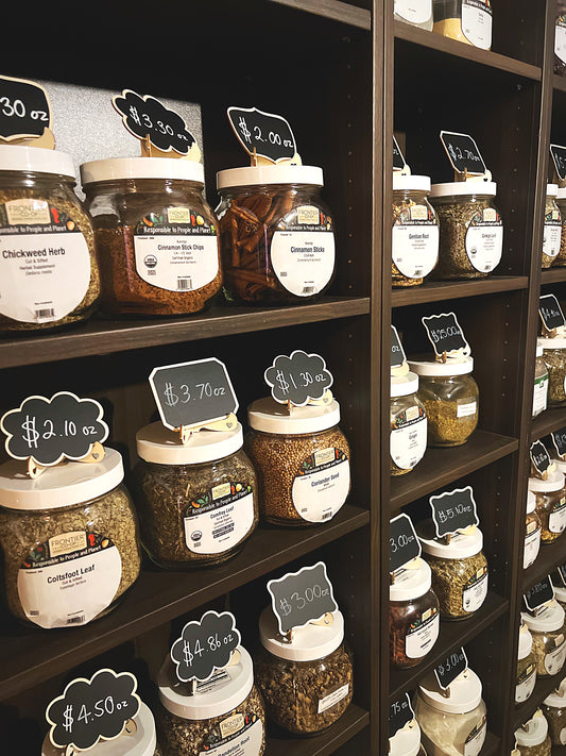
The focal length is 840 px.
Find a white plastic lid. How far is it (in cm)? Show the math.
Location: (141, 169)
Edge pixels: (81, 170), (203, 168)
Size in the image = √((203 - 81)² + (170 - 168)²) = 122 px
Actual size ≈ 12.9 cm
Depth = focal length · actual size / size in the image = 840 · 12.9 / 122 = 88.8 cm
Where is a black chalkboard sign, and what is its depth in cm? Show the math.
Location: (192, 392)
Edge pixels: (153, 395), (233, 390)
Size in the image = √((233 - 153)² + (395 - 390)²) = 80 px
Actual size ≈ 9.3 cm
Depth = focal length · actual size / size in the image = 840 · 9.3 / 80 = 97.7 cm
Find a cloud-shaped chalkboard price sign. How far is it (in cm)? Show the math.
Location: (298, 378)
Edge pixels: (266, 381), (331, 375)
Size in the image = √((331 - 266)² + (381 - 375)²) = 65 px
Actual size ≈ 8.5 cm
Depth = focal length · actual size / size in the image = 840 · 8.5 / 65 = 109.8 cm
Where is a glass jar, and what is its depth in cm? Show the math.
Location: (152, 235)
Edge pixels: (129, 157), (176, 314)
Size in the image = √((176 - 129)² + (314 - 157)²) = 164 px
Actual size ≈ 17.3 cm
Depth = focal length · actual size / size in the image = 840 · 17.3 / 164 = 88.6 cm
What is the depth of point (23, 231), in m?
0.792
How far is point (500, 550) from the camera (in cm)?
146.3
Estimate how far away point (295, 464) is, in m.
1.039
